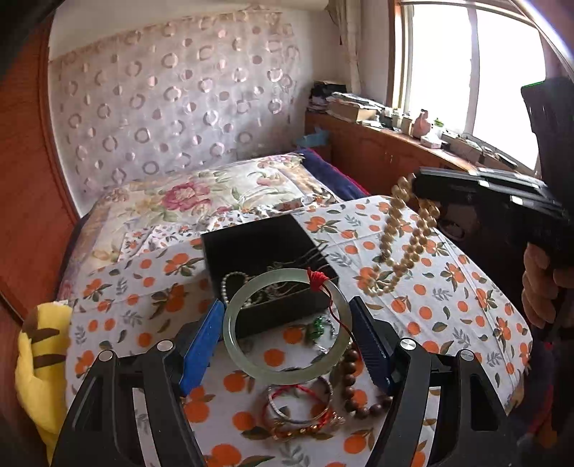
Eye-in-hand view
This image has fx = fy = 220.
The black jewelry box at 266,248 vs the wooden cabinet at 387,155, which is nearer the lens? black jewelry box
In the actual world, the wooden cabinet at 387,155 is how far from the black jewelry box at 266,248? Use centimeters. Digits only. 142.7
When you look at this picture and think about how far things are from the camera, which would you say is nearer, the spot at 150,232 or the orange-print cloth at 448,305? orange-print cloth at 448,305
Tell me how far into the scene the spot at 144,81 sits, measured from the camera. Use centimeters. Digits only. 115.1
